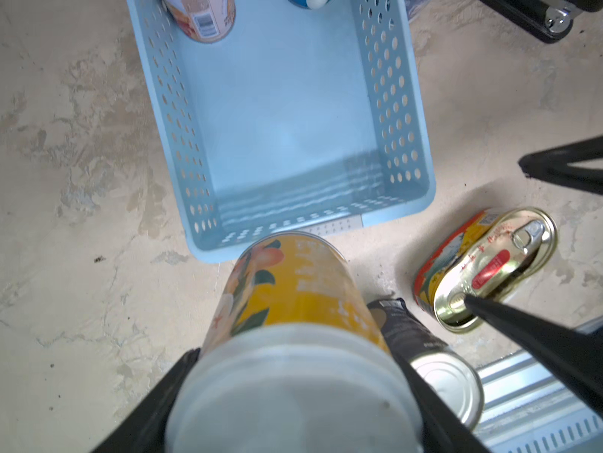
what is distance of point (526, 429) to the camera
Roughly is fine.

32 cm

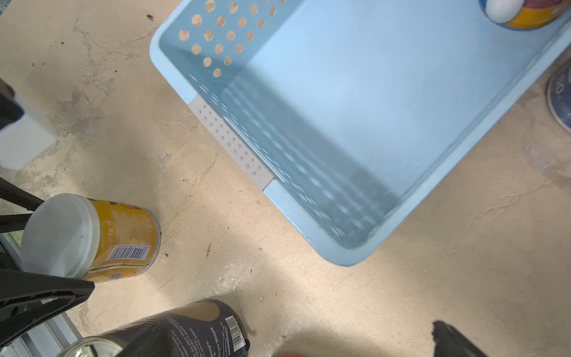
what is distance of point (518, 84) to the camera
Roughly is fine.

14 cm

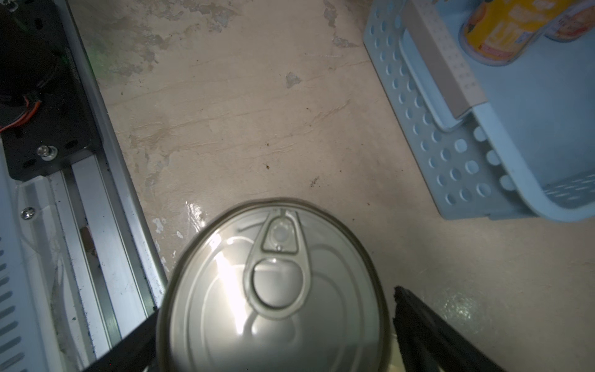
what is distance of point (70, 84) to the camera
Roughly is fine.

20 cm

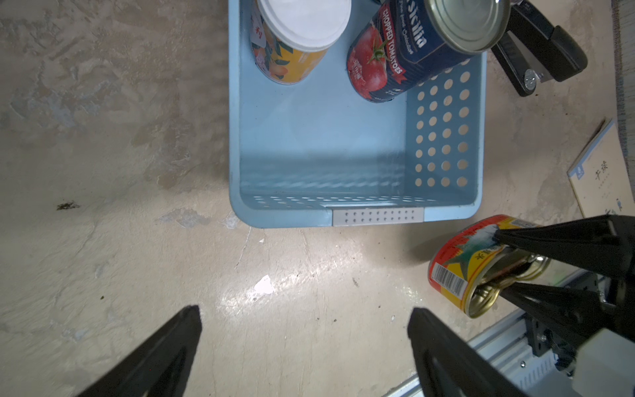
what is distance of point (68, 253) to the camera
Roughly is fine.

17 cm

